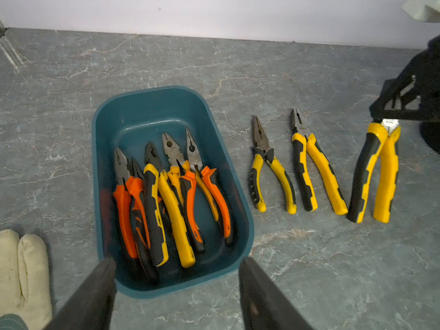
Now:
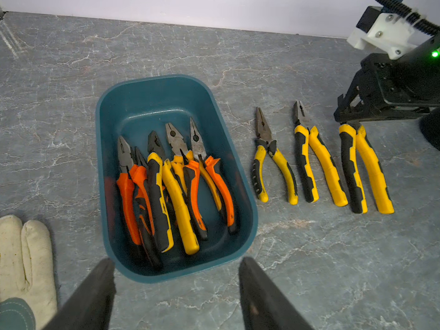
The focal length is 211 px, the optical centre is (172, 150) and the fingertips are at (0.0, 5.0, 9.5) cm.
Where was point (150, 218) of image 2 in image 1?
[146, 231]
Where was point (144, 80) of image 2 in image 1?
[141, 91]
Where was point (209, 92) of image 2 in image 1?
[204, 102]
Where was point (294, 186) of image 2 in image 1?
[292, 194]
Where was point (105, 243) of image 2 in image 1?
[99, 256]
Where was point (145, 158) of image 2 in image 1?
[142, 169]
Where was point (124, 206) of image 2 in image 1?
[121, 218]
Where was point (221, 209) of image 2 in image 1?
[218, 220]
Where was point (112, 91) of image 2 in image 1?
[110, 102]
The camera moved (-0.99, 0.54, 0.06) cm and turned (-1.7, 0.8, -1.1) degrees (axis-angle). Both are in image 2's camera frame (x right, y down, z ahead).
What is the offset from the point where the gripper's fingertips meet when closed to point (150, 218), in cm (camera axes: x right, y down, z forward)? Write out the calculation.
Match in image 1: (146, 231)
Lens distortion: small
Corrected for the turn = (146, 231) rotated by (1.7, -0.8, 1.1) degrees = (142, 224)
Disparity in x = 142 - 150 = -8 px, too small to triangulate
Depth ≈ 24.4 cm
Right of the camera ≈ -2.5 cm
Down from the camera ≈ 7.4 cm
Offset = (right, down, depth) - fingertips = (-2.5, 7.4, 24.4) - (0.0, 5.0, 9.5) = (-2.5, 2.4, 14.9) cm
Is that point where the fingertips would close? no
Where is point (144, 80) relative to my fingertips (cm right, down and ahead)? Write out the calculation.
Match in image 1: (141, 91)
Lens distortion: small
Corrected for the turn = (141, 91) rotated by (1.7, -0.8, 1.1) degrees = (139, 83)
Disparity in x = 139 - 144 = -5 px, too small to triangulate
Depth ≈ 30.8 cm
Right of the camera ≈ -4.1 cm
Down from the camera ≈ -9.7 cm
Offset = (right, down, depth) - fingertips = (-4.1, -9.7, 30.8) - (0.0, 5.0, 9.5) = (-4.1, -14.7, 21.3) cm
Is that point where the fingertips would close? no
